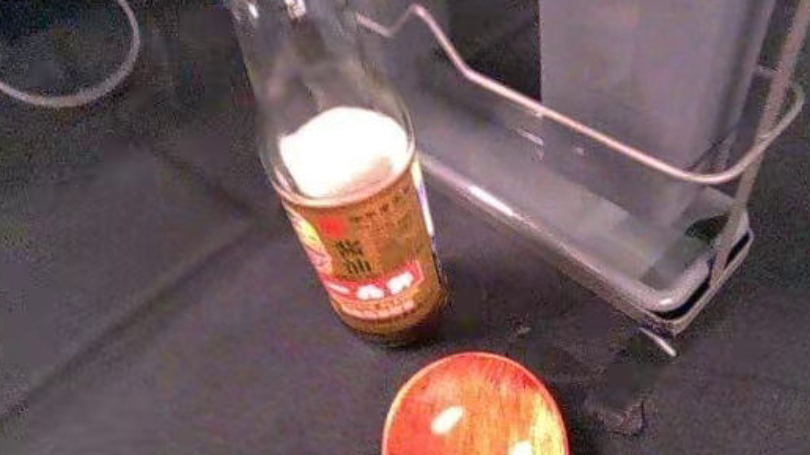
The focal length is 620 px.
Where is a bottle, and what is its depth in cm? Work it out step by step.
Location: (335, 137)
Opposite edges: (262, 123), (387, 85)
Size in pixels = sqrt((387 - 262)**2 + (123 - 85)**2) = 131 px
True size ~ 3.8 cm
Depth = focal length * true size / size in pixels = 620 * 3.8 / 131 = 18.0 cm
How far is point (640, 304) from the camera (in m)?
0.248
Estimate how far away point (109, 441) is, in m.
0.250
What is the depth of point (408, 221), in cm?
20.8
